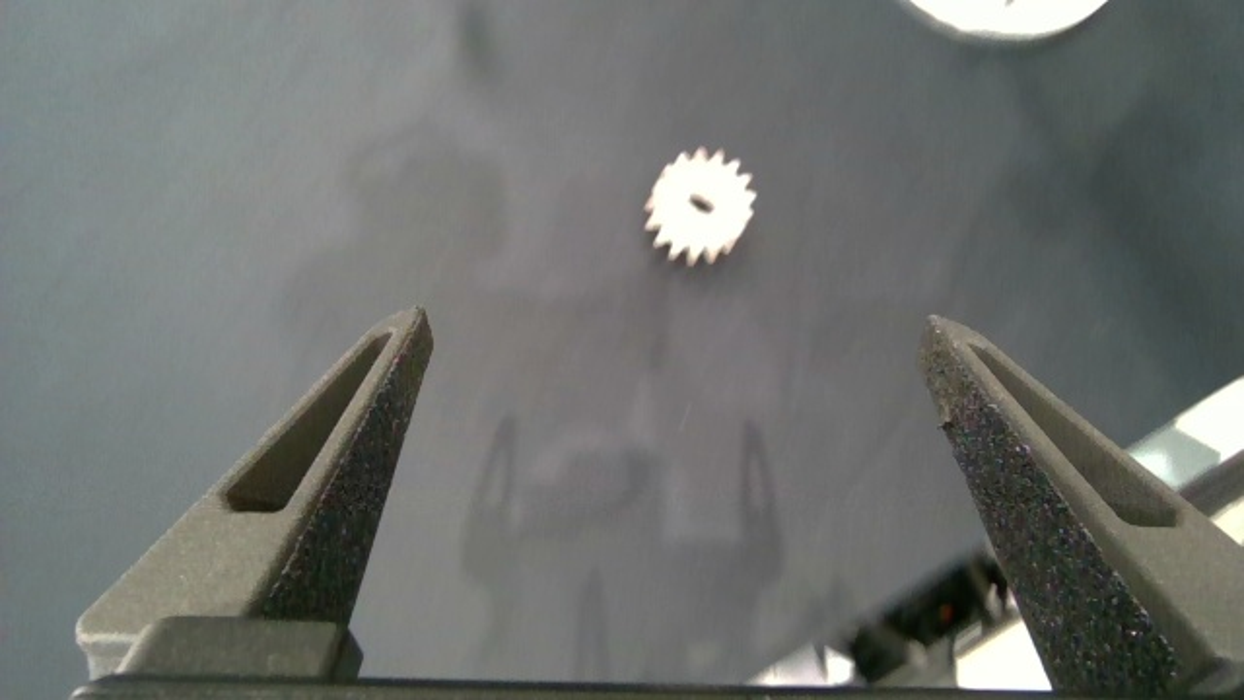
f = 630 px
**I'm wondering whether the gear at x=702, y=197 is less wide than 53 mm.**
yes

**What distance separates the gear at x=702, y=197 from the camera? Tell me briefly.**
270 mm from the camera.

